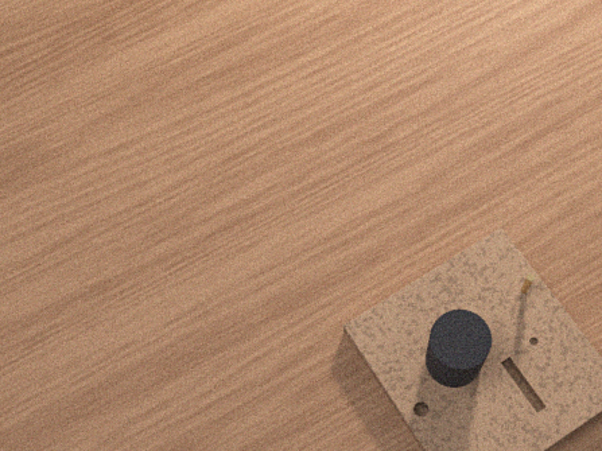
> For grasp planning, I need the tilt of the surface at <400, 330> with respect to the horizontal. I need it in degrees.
0°
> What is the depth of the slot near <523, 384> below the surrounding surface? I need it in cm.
0.9cm
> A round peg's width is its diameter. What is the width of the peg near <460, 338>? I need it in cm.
3.1cm
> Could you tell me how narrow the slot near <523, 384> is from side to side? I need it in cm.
0.6cm
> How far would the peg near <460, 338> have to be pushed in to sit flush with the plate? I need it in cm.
4.4cm
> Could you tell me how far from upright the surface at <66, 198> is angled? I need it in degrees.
90°
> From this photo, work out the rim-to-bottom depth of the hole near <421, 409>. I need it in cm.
1.1cm
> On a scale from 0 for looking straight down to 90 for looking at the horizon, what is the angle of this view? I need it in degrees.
25°
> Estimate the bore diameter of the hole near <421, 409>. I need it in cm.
0.8cm
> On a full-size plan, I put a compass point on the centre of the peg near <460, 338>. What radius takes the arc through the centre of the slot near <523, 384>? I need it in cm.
4.0cm
